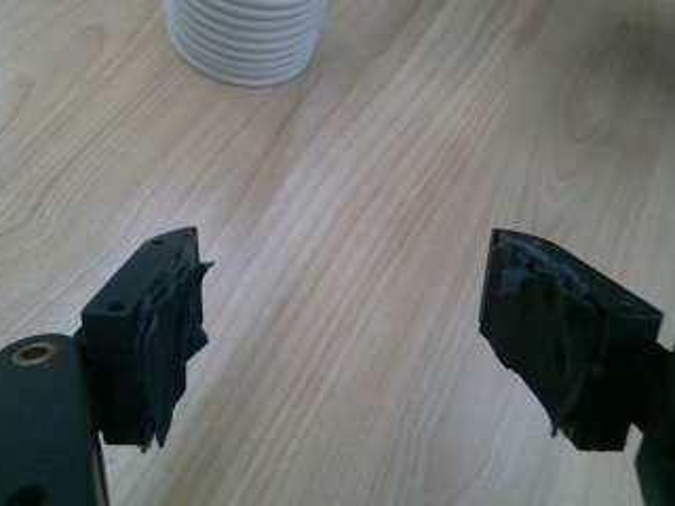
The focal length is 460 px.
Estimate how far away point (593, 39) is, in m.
0.28
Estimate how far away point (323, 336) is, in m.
0.17
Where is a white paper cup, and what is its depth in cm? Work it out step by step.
Location: (245, 39)
Edges: (171, 43), (315, 43)
Span in the image = 315 − 171 = 144 px
Actual span ≈ 6.4 cm
Distance from the camera = focal length × actual span / span in the image = 460 × 6.4 / 144 = 20.4 cm
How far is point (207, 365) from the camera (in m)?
0.16
